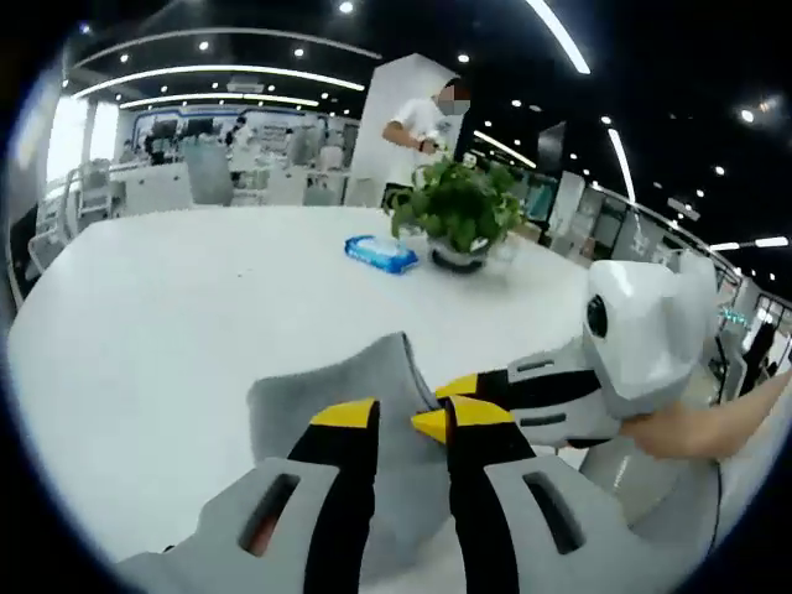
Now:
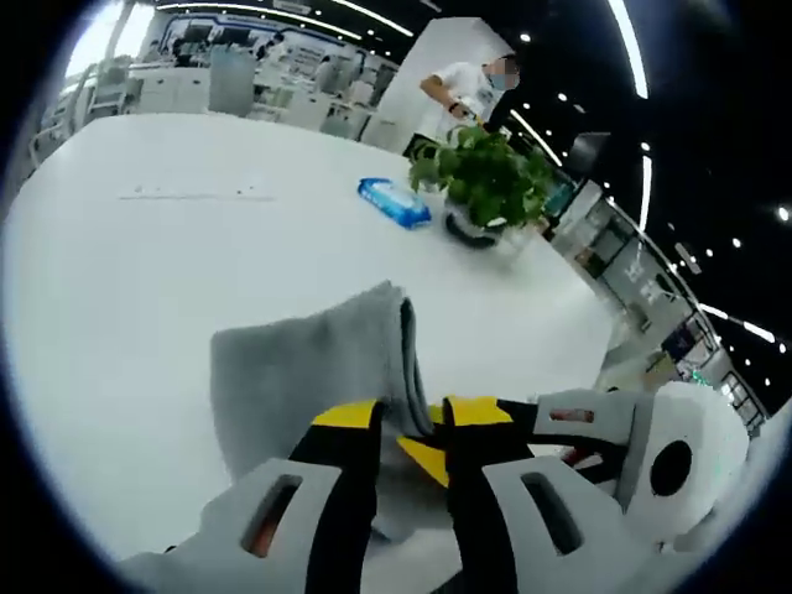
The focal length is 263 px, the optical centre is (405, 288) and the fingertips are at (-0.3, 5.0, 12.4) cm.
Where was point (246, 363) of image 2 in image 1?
[282, 404]
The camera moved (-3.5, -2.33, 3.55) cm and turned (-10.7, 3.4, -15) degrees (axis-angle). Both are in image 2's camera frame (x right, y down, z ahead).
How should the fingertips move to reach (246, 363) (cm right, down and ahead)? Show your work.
Same point in image 1: (282, 404)
Lens distortion: too large to triangulate
Depth by eye ≈ 17.2 cm
Right of the camera ≈ -12.4 cm
Down from the camera ≈ 5.9 cm
From the fingertips = (right, down, depth) - fingertips = (-12.4, 5.9, 17.2) - (-0.3, 5.0, 12.4) = (-12.1, 0.9, 4.8) cm
Between the fingers? no
